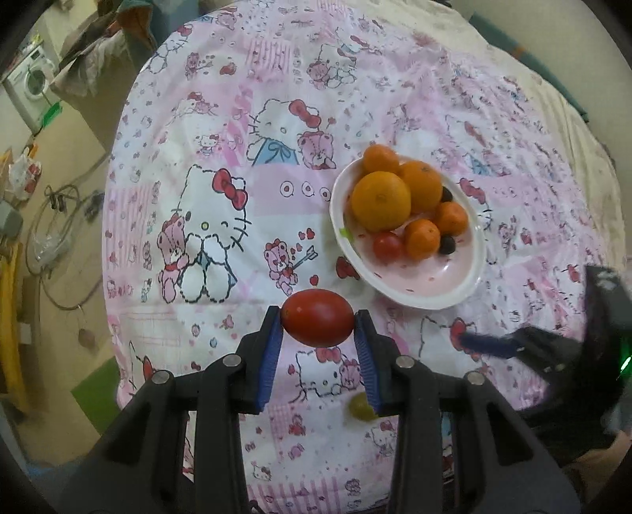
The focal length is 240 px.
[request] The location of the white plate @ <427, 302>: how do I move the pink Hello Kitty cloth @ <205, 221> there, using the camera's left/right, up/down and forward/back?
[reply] 20.8 centimeters right, 7.7 centimeters down, 0.8 centimeters forward.
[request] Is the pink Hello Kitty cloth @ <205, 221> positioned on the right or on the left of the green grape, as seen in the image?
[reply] Left.
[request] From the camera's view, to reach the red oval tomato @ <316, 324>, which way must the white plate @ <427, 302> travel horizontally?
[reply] Left.
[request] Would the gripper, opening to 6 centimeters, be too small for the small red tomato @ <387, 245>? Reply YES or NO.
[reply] NO.
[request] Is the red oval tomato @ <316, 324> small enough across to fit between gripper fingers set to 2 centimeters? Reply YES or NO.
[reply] NO.
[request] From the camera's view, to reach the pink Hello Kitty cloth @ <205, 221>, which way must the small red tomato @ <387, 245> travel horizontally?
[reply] Left.
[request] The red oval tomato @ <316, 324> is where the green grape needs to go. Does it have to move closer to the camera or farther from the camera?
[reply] Closer.
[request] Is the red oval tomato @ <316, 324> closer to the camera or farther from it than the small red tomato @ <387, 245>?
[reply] Closer.
